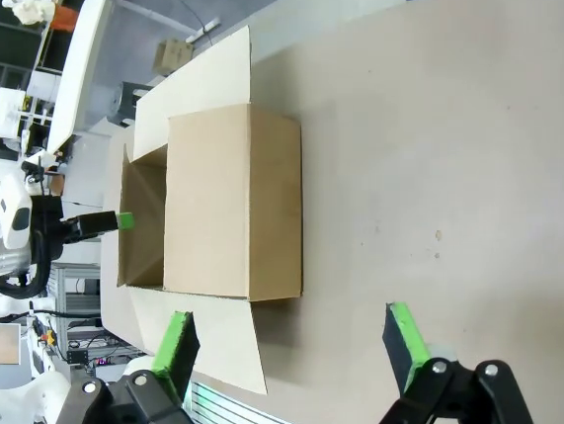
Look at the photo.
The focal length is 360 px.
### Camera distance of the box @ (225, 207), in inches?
Around 16.8 inches.

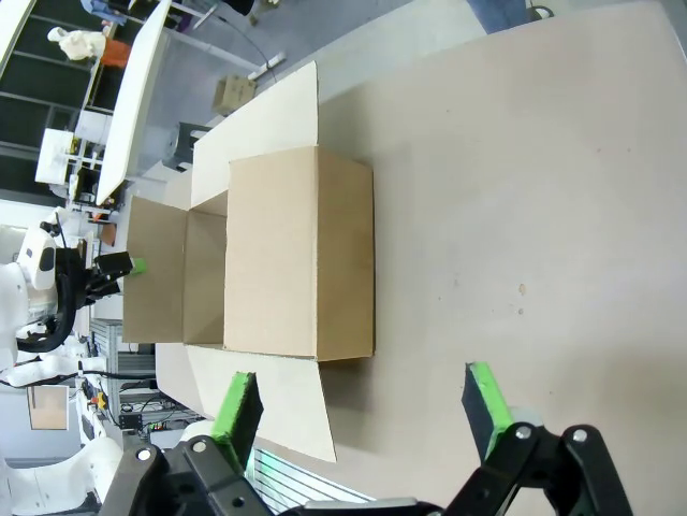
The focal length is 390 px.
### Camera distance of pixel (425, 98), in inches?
Around 18.0 inches.

